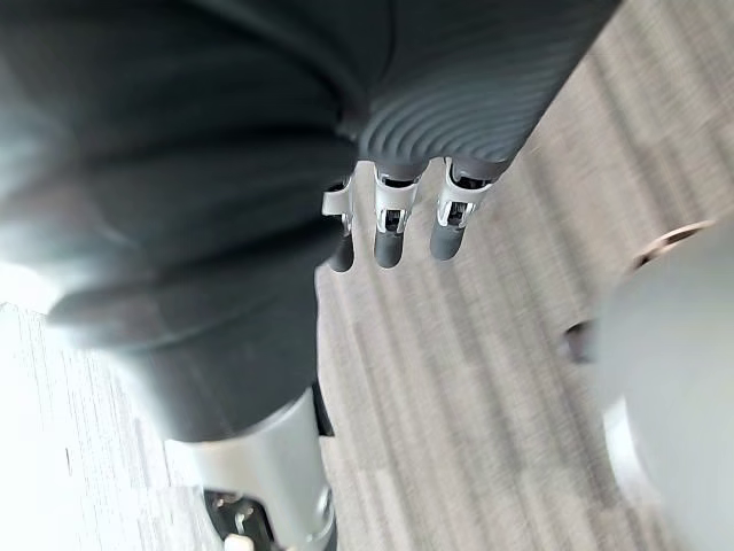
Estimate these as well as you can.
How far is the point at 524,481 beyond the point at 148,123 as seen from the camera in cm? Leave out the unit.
52.2

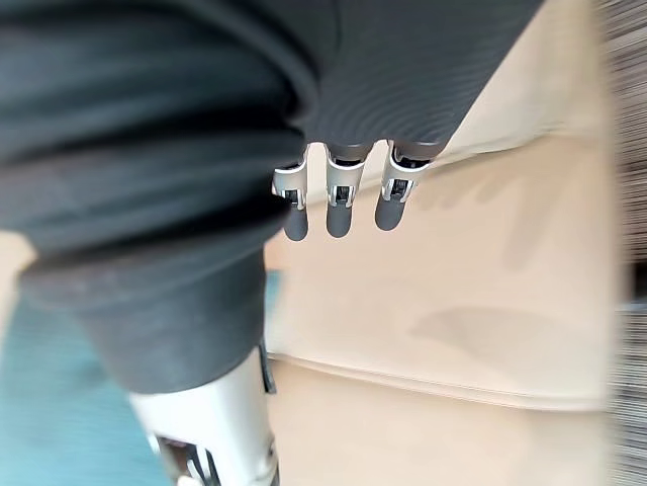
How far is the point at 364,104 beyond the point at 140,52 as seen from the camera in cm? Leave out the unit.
3.4

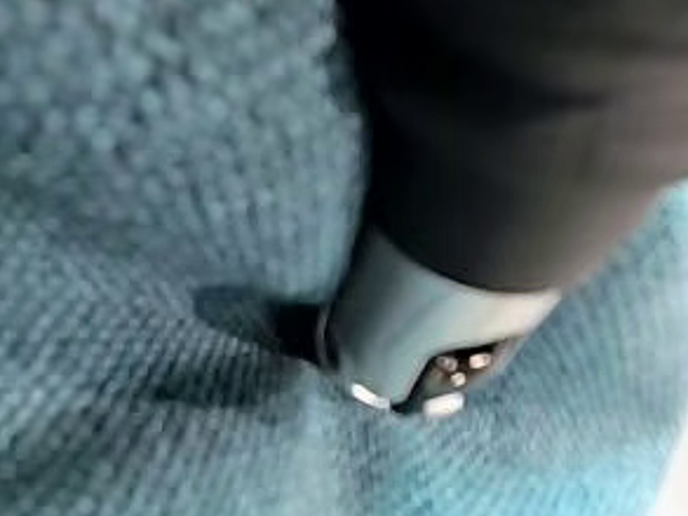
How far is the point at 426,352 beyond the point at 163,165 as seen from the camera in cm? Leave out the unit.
2.2

